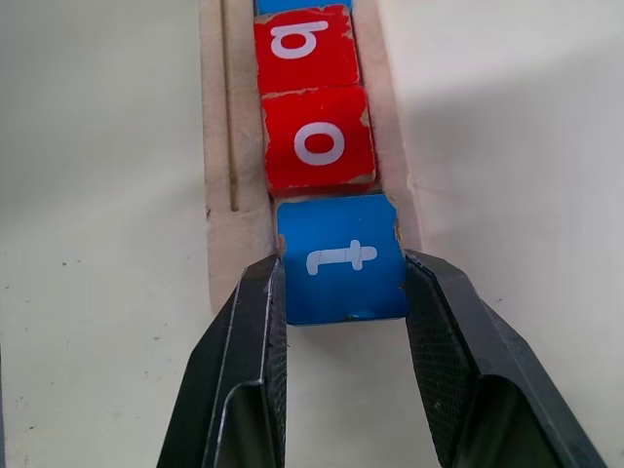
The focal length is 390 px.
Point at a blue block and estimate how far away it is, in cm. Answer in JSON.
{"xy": [343, 255], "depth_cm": 9.5}
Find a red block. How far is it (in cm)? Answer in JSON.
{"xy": [304, 46], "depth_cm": 12.3}
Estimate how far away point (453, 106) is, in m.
0.127
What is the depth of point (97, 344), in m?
0.115
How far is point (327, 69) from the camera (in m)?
0.121
